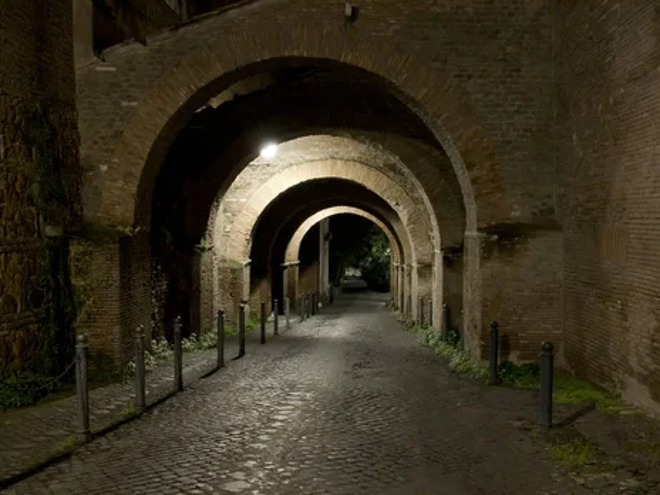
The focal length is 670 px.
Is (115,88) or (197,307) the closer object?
(115,88)

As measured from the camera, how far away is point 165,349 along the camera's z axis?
39.5 feet

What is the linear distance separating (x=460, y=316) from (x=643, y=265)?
792 cm

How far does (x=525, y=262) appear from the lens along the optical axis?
935 cm

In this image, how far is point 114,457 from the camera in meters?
5.99

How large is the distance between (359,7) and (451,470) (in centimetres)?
666

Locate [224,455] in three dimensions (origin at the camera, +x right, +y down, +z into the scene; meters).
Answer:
(-0.96, 1.89, 6.07)

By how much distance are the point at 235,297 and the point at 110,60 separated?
8.93 meters

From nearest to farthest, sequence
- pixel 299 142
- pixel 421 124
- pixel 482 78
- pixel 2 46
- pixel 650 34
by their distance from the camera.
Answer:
pixel 650 34 → pixel 2 46 → pixel 482 78 → pixel 421 124 → pixel 299 142

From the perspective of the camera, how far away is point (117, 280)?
9.65 meters

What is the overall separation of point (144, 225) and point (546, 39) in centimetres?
657

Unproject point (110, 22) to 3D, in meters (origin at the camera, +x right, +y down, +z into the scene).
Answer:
(-3.45, -3.54, 10.65)

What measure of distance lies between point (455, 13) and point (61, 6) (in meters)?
5.47

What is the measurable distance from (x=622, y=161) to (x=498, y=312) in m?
2.88

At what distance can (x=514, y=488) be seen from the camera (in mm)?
5105

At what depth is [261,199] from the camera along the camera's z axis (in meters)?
18.4

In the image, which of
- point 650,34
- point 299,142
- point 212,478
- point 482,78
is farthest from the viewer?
point 299,142

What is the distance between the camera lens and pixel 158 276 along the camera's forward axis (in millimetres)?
12377

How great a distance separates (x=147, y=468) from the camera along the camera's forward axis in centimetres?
568

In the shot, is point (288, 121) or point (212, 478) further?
point (288, 121)

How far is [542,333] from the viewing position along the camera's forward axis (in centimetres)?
938

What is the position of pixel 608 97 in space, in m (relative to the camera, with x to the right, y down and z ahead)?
(3.23, -1.74, 7.74)

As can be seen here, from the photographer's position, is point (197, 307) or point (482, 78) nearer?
point (482, 78)
